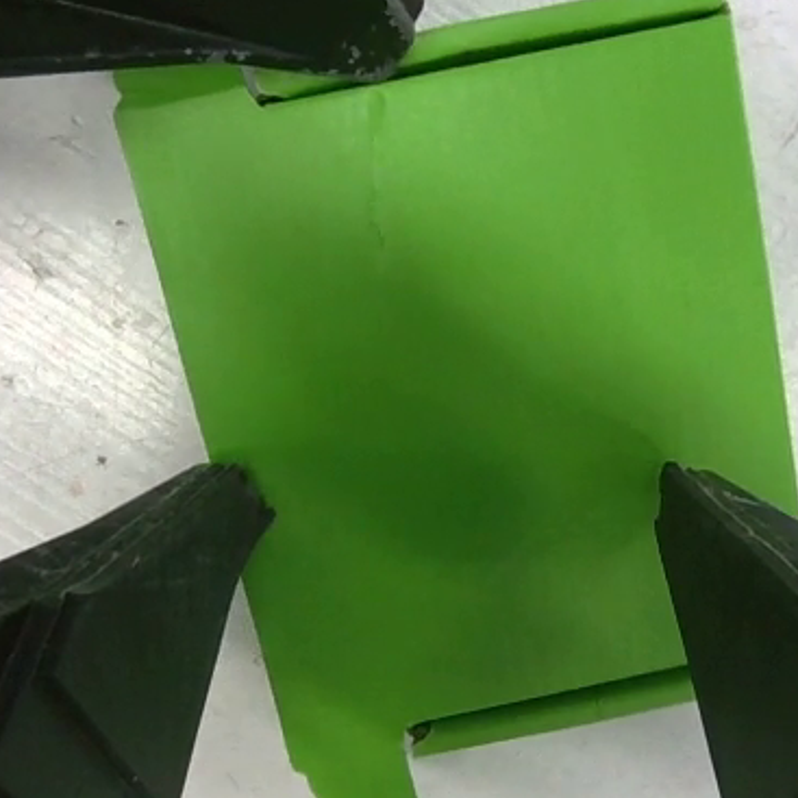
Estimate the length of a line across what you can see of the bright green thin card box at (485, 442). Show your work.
Actual span: about 12.9 cm
Edges: (419, 41), (533, 729)
Span in the image = sqrt((533 - 419)^2 + (729 - 41)^2) = 697 px
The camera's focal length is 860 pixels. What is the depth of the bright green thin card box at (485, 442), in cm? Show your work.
Depth = focal length * actual span / span in the image = 860 * 12.9 / 697 = 15.9 cm
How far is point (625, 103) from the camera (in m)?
0.147
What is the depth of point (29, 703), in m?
0.076
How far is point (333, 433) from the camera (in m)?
0.150
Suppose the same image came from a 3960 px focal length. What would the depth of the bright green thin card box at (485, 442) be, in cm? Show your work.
Depth = focal length * actual span / span in the image = 3960 * 12.9 / 697 = 73.3 cm
